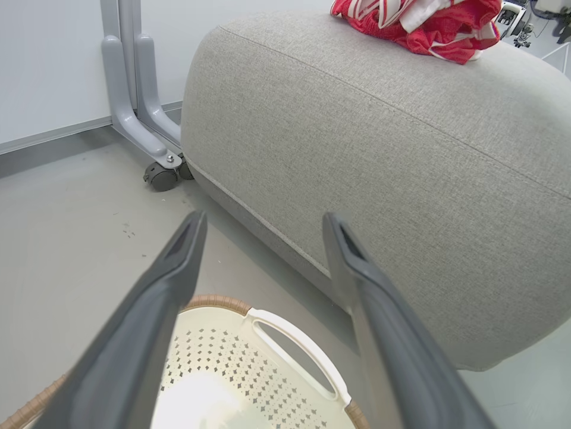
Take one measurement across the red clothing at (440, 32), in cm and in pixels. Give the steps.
True size ≈ 15.4 cm
Edge pixels: (361, 32), (498, 32)
Size in pixels = 498 − 361 = 137 px
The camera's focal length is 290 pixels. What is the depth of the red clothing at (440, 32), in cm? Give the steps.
Distance = focal length × true size / size in pixels = 290 × 15.4 / 137 = 32.6 cm
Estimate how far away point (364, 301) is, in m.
0.072
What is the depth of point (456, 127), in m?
0.266
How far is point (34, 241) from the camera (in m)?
0.454
